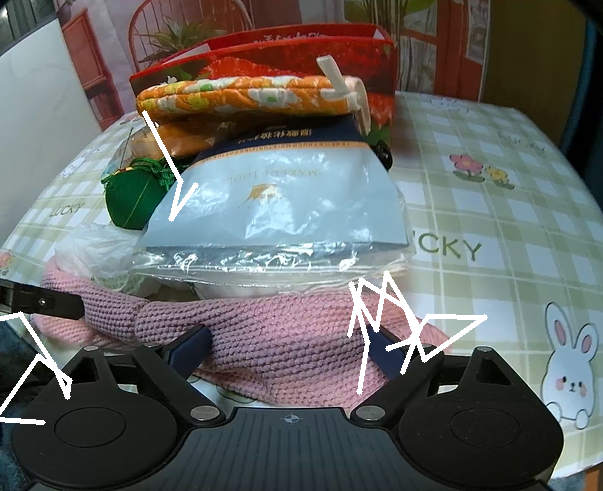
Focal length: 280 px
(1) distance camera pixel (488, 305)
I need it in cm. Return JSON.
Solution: {"estimate_cm": 16.6}
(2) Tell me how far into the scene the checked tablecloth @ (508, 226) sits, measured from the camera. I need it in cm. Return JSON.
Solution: {"estimate_cm": 20.4}
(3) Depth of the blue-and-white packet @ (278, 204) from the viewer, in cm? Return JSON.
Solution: {"estimate_cm": 17.0}
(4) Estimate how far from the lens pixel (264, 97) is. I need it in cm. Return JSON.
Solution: {"estimate_cm": 16.8}
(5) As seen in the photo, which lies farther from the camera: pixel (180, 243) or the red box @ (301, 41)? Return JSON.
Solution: {"estimate": "red box @ (301, 41)"}
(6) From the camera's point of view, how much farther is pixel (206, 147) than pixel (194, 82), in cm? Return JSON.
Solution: {"estimate_cm": 5.3}
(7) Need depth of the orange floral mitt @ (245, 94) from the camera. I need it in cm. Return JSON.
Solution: {"estimate_cm": 17.0}
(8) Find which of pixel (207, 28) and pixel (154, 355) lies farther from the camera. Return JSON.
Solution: {"estimate": "pixel (207, 28)"}
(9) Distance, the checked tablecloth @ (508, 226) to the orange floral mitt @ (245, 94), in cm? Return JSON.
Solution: {"estimate_cm": 25.4}
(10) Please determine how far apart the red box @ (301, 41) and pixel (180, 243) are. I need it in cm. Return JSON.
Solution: {"estimate_cm": 21.5}
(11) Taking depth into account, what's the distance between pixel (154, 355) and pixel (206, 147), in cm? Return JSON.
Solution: {"estimate_cm": 20.2}
